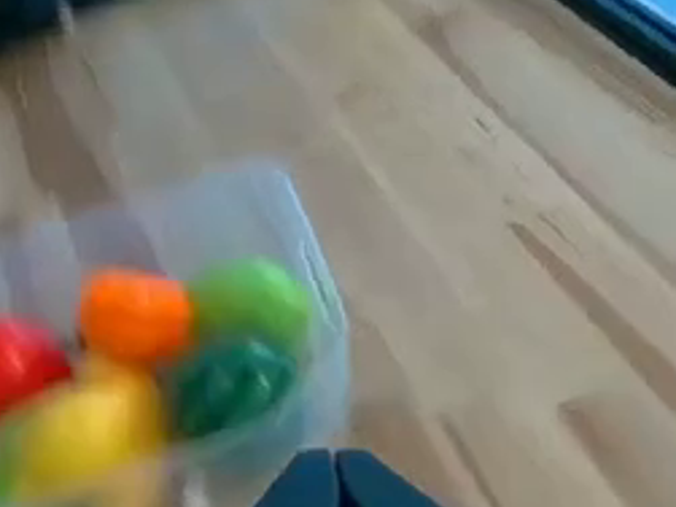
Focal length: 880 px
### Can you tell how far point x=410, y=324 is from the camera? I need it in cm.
44.4 cm

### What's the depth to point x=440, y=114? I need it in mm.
560 mm

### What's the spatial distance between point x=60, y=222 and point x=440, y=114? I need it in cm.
24.4 cm

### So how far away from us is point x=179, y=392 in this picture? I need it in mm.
380 mm

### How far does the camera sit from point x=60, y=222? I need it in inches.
20.9 in

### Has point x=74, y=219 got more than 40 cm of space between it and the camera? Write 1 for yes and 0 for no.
1

